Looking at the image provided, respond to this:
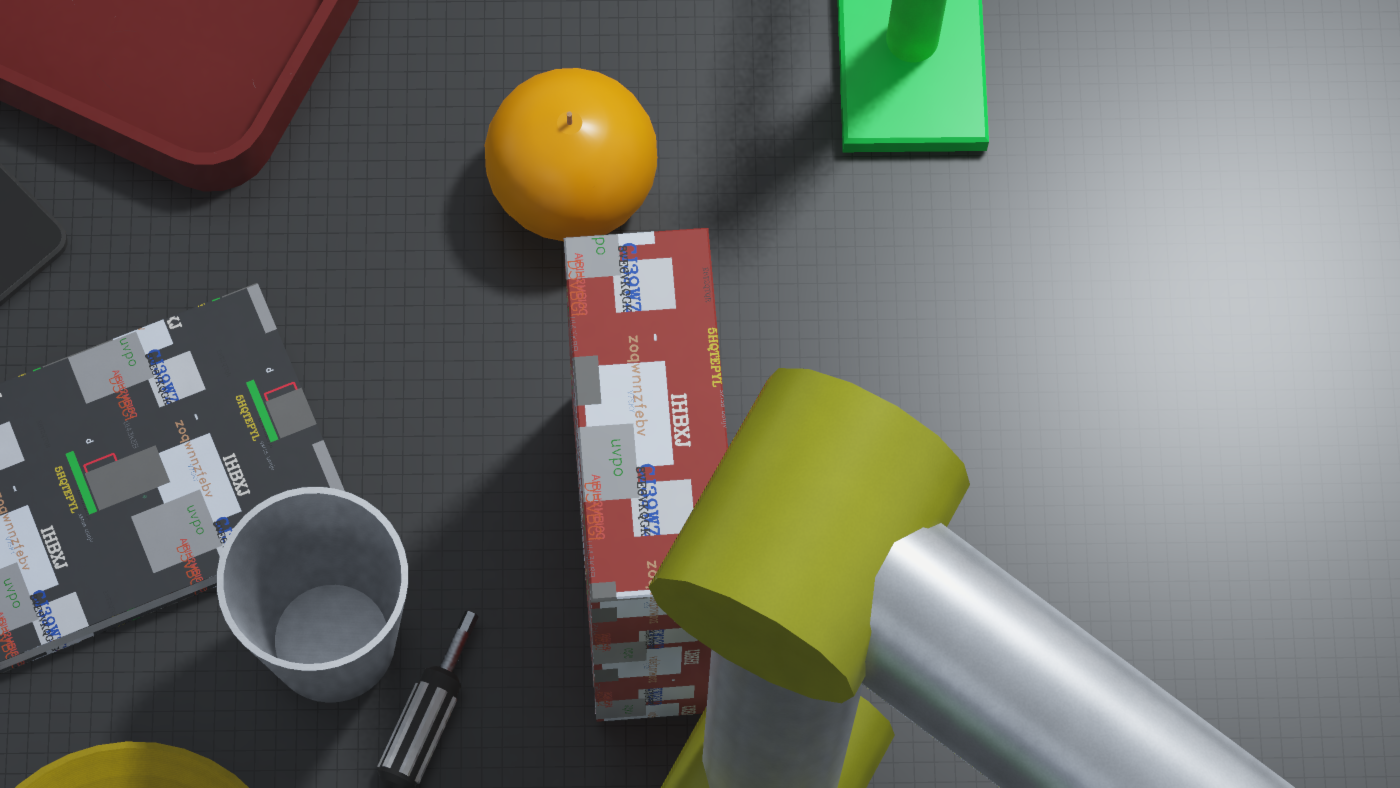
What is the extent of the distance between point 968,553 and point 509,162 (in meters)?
0.579

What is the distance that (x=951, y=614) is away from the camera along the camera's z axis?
3.650 ft

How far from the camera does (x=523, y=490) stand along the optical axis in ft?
5.478

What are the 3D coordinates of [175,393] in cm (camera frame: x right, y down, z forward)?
(-25.1, 0.0, 166.4)

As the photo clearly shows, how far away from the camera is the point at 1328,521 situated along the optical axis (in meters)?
1.672

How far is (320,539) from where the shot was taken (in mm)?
1601

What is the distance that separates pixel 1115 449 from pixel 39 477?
1.689 feet

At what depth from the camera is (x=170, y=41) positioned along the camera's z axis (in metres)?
1.741

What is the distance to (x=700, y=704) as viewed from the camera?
1.618 metres

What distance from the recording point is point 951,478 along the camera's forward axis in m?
1.131

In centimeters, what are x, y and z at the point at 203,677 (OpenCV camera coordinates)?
(-23.3, 13.3, 163.7)

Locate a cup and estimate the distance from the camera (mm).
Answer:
(316, 590), 1647 mm

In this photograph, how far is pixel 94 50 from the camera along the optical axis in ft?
5.704

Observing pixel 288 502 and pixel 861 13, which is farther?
pixel 861 13

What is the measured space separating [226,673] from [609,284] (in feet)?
0.981

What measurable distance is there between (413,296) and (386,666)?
191 millimetres

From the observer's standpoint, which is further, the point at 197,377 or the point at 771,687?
the point at 197,377

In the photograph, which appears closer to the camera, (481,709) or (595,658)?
(595,658)
